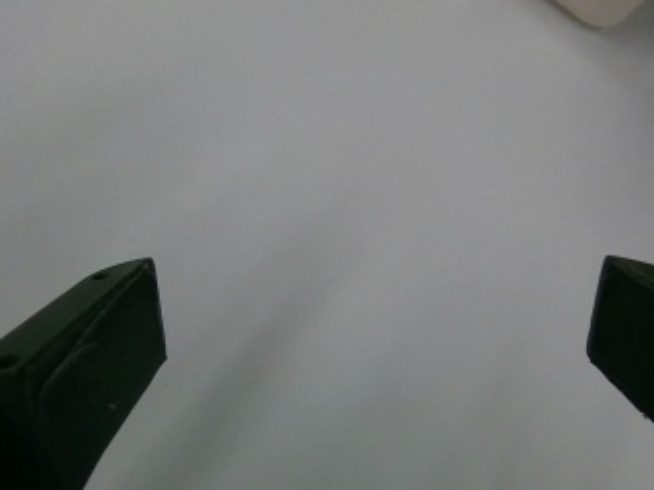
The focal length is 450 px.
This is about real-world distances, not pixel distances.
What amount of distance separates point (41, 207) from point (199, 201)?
0.057 m

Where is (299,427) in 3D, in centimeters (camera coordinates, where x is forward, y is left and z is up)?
(15.4, 1.0, -6.4)

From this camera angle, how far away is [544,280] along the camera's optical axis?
20.3 centimetres

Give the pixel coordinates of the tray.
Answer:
[601,11]

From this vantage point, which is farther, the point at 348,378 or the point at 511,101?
the point at 511,101

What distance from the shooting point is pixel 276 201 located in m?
0.189

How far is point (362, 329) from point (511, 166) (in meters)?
0.123

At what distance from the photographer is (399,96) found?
23.0 centimetres

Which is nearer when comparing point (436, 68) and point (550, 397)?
point (550, 397)

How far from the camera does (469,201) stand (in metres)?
0.212

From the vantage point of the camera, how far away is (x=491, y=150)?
22.9cm

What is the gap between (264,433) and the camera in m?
0.151

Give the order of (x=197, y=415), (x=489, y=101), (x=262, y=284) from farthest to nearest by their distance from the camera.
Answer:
(x=489, y=101)
(x=262, y=284)
(x=197, y=415)

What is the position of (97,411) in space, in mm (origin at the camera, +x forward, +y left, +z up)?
(70, 37, -26)

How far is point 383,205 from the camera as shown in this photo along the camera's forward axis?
200 millimetres

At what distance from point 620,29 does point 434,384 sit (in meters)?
0.291

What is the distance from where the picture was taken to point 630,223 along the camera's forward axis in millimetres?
230

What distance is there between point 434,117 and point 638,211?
122mm
